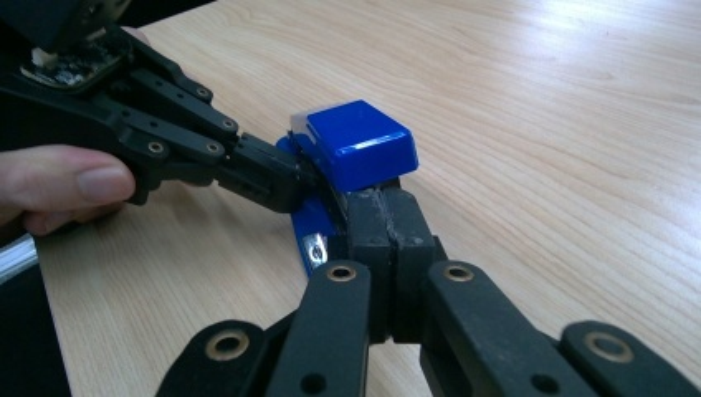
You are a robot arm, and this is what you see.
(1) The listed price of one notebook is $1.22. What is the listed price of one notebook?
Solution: The listed price of one notebook is $1.22.
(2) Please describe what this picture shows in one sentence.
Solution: Two black mechanical grippers are positioned at a blue stapler above a light wooden table, with a person's hand holding the gripper on the left.
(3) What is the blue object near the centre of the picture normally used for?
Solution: Fastening sheets of paper together
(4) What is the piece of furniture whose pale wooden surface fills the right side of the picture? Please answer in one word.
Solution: Table
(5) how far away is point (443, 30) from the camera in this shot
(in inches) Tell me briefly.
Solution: 12.8 in or so.
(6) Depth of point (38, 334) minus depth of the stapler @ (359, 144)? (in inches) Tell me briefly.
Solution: 1.1 in farther.
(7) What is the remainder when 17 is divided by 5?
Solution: The remainder is 2
